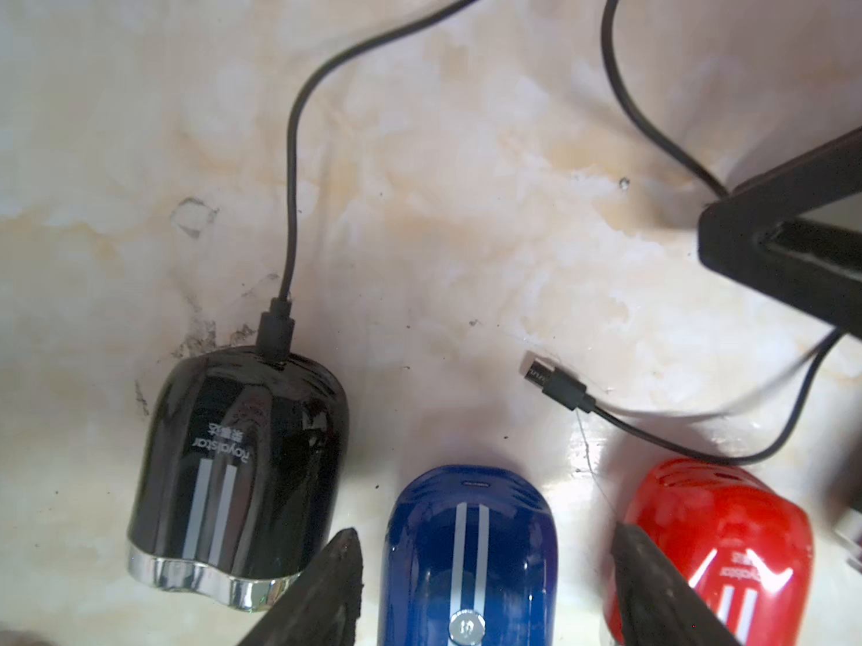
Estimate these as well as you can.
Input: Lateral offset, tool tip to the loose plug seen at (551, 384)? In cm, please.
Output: 2.4 cm right
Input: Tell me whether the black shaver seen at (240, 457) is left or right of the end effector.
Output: left
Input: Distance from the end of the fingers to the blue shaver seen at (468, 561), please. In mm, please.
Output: 16 mm
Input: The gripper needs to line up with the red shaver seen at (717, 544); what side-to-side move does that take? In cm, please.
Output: 6.7 cm right
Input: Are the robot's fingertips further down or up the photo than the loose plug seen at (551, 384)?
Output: down
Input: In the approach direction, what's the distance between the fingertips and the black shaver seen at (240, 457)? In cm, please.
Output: 1.9 cm
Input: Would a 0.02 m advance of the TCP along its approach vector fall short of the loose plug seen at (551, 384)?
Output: yep
